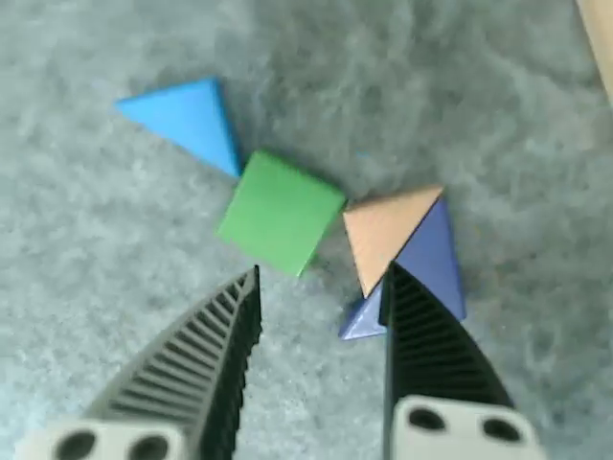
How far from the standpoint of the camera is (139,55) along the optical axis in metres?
0.139

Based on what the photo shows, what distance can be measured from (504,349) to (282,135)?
115mm

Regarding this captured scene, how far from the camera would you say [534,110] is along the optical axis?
0.137 meters

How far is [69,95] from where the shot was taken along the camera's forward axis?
145 millimetres

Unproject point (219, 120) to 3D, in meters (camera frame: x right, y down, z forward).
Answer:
(-0.024, -0.033, 0.138)

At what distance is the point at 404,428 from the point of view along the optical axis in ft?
0.228

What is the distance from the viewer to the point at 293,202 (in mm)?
146

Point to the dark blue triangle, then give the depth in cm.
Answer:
[433,267], 15.0 cm

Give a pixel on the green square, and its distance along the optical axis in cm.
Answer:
[280,212], 14.7 cm

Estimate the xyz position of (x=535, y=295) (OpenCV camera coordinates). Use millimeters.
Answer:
(86, 25, 157)

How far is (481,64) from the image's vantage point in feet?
0.438

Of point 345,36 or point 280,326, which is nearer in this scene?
point 345,36

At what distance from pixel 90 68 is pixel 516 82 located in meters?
0.135

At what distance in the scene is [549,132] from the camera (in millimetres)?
139

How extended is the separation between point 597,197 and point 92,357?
19.8cm

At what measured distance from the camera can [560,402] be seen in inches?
6.78

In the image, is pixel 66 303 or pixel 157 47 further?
pixel 66 303

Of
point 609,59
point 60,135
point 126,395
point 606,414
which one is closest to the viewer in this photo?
point 126,395

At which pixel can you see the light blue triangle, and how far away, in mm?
(187, 115), 137 mm

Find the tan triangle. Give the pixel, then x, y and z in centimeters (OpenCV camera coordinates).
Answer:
[388, 231], at (3.1, 0.2, 14.6)

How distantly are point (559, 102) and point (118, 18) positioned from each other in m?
0.140
